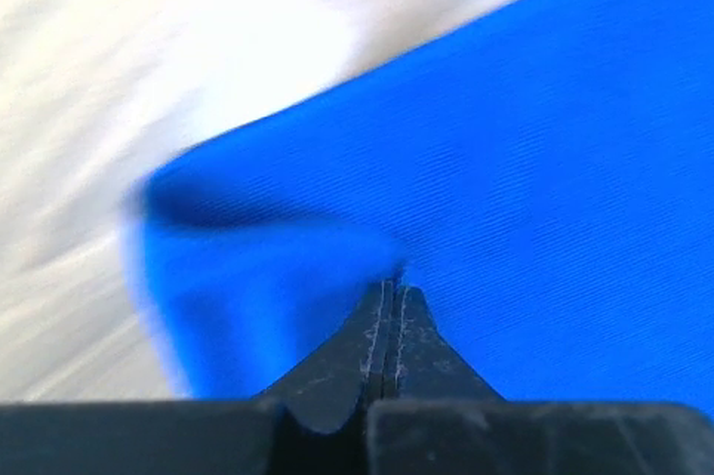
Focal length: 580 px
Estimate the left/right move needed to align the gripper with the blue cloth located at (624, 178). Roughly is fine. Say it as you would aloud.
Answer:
Right by six centimetres
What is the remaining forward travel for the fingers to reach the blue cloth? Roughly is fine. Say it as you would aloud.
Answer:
Three centimetres
